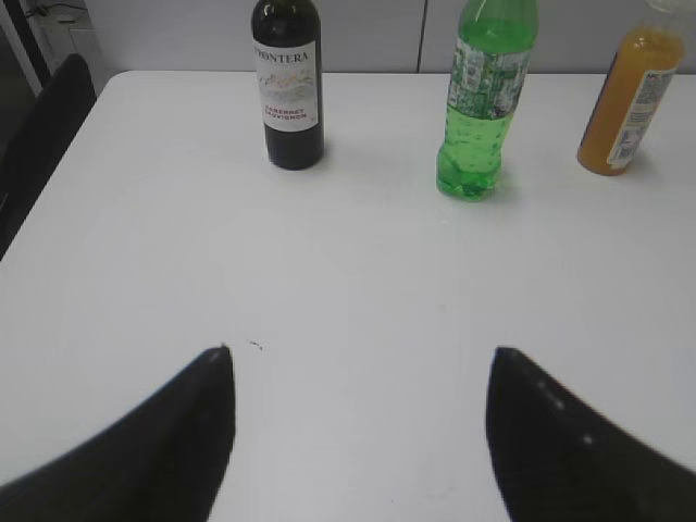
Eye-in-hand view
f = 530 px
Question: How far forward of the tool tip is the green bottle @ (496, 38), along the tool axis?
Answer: Estimated 32.9 centimeters.

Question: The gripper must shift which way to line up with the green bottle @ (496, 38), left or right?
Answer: Confirmed: right.

